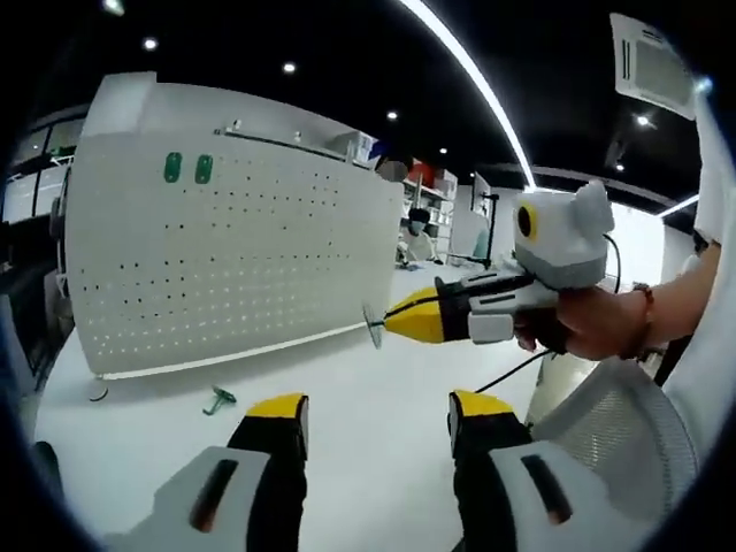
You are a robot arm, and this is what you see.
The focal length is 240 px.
(1) Compare the point at x=330, y=305 with the point at x=488, y=200: which one is closer to the camera?
Solution: point at x=330, y=305
(2) Where along the depth axis is the point at x=303, y=331, counting from the camera (centimetres)? Leave out the unit.
Solution: 47.7
(3) From this vantage point, how far off is the point at x=284, y=123 (centimetres)? Leave out the unit.
Solution: 239.7
(4) i need the depth for the point at x=526, y=122
Answer in centimetres. Leave out the unit.
Solution: 249.1
(5) Estimate the camera's range to the point at x=307, y=299. Answer in centimetres. Leave out the unit.
Solution: 46.9
